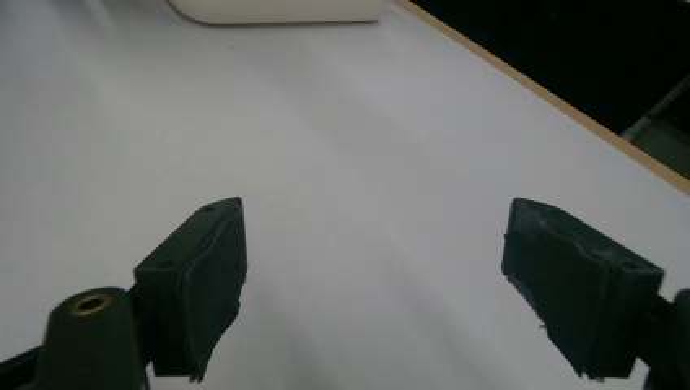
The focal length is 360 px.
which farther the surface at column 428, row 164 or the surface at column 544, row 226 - The surface at column 428, row 164.
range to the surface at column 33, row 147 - 17 cm.
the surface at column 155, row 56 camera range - 26 cm.
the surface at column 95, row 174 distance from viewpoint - 17 cm.
